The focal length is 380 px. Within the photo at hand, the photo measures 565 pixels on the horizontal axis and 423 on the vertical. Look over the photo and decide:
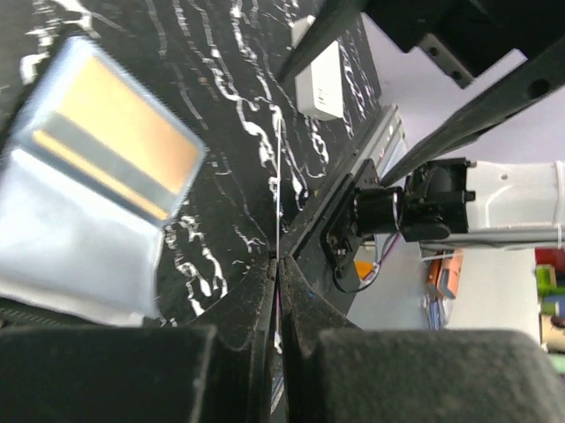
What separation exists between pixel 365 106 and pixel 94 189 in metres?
0.482

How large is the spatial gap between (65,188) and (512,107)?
216mm

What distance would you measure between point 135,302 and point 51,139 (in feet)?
0.298

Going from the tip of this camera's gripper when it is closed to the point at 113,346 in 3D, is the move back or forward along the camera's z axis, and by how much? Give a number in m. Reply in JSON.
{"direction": "back", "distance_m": 0.116}

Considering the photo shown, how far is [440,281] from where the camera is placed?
79.0 cm

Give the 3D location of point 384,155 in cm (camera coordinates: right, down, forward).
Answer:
(17.2, -9.4, 64.3)

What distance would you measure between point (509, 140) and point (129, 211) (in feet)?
2.190

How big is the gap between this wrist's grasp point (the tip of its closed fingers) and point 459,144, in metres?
0.115

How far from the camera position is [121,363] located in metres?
0.032

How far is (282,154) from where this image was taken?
387 mm

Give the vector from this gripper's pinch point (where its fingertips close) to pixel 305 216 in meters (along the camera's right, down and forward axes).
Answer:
(0.027, -0.014, 0.268)

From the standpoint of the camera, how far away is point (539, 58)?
0.540 ft

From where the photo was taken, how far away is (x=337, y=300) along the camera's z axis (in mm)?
464

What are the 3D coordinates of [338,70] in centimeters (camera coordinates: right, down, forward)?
(6.8, -17.1, 46.3)

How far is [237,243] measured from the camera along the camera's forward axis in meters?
0.321

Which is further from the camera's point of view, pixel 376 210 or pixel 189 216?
pixel 376 210

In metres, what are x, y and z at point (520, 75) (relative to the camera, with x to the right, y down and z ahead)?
(0.107, -0.061, 0.170)

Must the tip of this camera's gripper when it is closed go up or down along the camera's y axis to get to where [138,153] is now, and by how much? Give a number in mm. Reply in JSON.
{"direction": "up", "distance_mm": 52}

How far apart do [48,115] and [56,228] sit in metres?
0.054

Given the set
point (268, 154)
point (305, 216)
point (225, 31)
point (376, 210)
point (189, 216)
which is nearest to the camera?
point (189, 216)

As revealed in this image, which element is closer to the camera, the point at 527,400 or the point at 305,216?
the point at 527,400

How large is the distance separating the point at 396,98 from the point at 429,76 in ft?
0.225

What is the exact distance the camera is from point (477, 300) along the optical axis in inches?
108.99

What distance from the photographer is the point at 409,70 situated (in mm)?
656

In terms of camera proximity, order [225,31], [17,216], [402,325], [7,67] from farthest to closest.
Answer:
[402,325] → [225,31] → [7,67] → [17,216]

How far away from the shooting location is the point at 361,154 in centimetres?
56.8

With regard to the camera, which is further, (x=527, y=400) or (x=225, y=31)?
(x=225, y=31)
